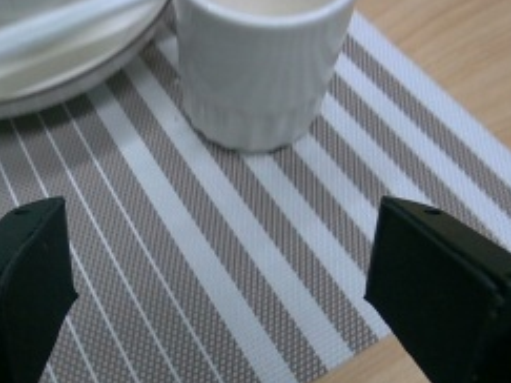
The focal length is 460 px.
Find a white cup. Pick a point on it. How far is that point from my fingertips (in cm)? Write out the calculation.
Where the fingertips would meet: at (213, 226), depth ~ 10.8 cm
White cup: at (259, 41), depth ~ 14.6 cm
Forward = object depth - fingertip depth = 14.6 - 10.8 = 3.8 cm
Right of the fingertips ~ 1.6 cm
Down from the fingertips ~ -6.1 cm
Straight-line distance = sqrt(forward**2 + right**2 + down**2) = sqrt(3.8**2 + 1.6**2 + (-6.1)**2) = 7.4 cm
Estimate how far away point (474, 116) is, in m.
0.210
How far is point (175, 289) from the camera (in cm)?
17.5
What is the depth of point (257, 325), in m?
0.168
